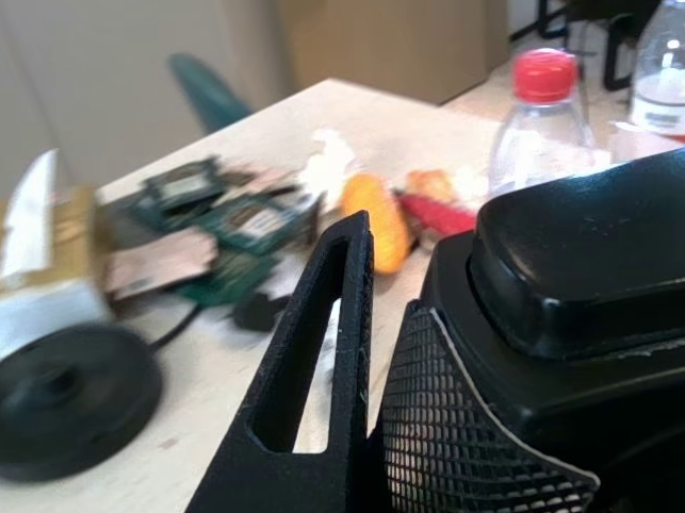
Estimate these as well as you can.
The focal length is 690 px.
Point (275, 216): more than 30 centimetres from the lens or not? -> Yes
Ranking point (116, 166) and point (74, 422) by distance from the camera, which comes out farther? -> point (116, 166)
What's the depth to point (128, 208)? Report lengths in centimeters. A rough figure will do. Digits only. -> 73
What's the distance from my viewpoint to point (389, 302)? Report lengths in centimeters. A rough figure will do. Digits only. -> 56
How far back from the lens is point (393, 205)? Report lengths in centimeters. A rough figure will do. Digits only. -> 61
